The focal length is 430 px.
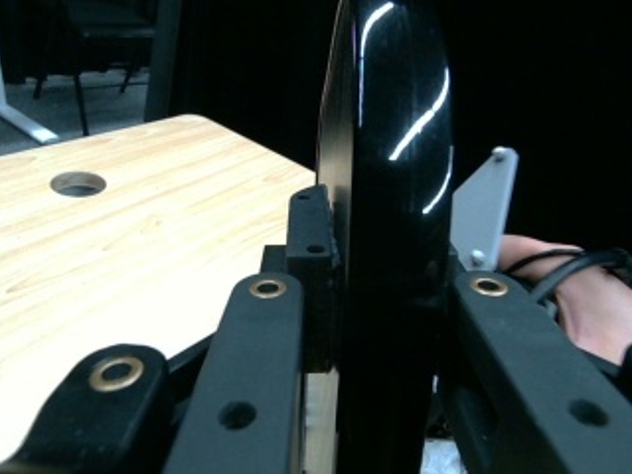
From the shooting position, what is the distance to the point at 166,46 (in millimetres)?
1396

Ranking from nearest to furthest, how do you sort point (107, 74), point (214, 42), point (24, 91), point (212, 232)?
point (212, 232) → point (214, 42) → point (24, 91) → point (107, 74)

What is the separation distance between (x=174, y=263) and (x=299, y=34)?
1.07 meters

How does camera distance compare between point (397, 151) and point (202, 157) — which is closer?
point (397, 151)

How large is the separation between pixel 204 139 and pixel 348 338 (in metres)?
0.56

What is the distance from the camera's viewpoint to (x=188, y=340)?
0.31 m

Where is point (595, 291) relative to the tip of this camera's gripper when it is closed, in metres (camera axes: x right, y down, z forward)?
(0.127, 0.030, 0.094)

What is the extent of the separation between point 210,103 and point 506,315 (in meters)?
1.62

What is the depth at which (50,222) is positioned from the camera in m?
0.38

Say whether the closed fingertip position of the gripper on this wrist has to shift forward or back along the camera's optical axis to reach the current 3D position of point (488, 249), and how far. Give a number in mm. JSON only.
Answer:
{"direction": "forward", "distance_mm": 70}

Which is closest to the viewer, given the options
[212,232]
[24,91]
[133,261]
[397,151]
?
[397,151]

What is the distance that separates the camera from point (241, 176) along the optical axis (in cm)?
52.9

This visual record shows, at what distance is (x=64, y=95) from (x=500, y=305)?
8.176 feet

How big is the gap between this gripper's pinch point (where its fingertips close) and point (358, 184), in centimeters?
3.6

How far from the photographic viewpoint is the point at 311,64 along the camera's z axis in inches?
49.66

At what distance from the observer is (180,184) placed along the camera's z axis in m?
0.48

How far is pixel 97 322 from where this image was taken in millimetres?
305

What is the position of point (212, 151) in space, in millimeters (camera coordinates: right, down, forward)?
(-136, -113, 566)

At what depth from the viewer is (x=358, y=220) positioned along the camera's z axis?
7.2 centimetres

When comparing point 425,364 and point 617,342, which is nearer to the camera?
point 425,364

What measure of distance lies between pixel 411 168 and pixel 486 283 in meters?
0.03

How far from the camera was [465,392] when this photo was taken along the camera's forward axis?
2.95 inches

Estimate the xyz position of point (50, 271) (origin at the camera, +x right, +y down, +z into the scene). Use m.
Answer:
(-0.206, 0.027, 0.334)

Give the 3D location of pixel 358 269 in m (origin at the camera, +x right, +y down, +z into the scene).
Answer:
(0.007, 0.006, 0.073)

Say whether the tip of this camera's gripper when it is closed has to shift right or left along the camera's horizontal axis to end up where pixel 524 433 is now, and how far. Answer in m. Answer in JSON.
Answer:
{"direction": "right", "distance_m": 0.020}

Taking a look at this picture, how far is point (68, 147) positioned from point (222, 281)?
272 mm

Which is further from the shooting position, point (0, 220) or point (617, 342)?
point (0, 220)
